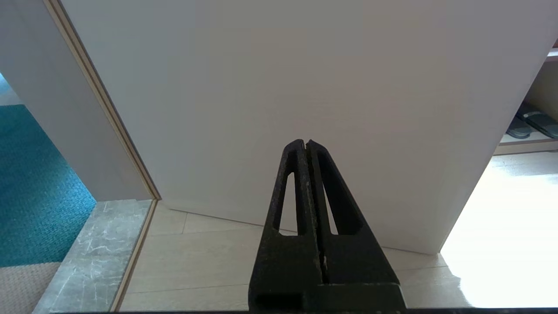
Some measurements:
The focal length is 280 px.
In the real scene, the spot at column 502, row 219 and the bare door seen at column 305, row 87 are separated by 83.0 centimetres, point to point.
Of the pair the bare door seen at column 305, row 87 and the spot at column 502, row 219, the one farther out is the spot at column 502, row 219.
The camera depth at the spot at column 417, row 68 is 51.2 centimetres.
Measured from the camera, the spot at column 421, row 206 is 72.6 centimetres away.
In camera coordinates, the spot at column 324, row 100 has a depth of 60.0 centimetres.
In this image, the depth of the spot at column 206, row 283 is roughly 83.0 centimetres.
